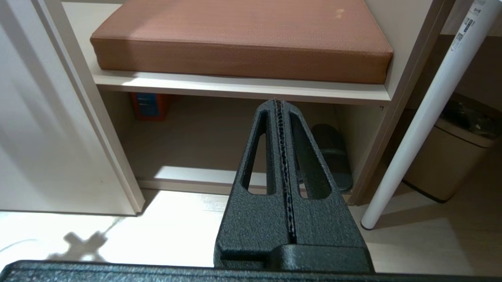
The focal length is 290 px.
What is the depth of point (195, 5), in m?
0.76
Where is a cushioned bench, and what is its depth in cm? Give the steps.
Location: (248, 21)
Edges: (104, 21), (384, 36)
Apparent size = √((384 − 104)² + (36 − 21)²) = 280 px
Physical size ≈ 65.8 cm
Depth = focal length × physical size / apparent size = 290 × 65.8 / 280 = 68.2 cm
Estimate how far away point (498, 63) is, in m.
1.07
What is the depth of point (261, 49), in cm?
62.4
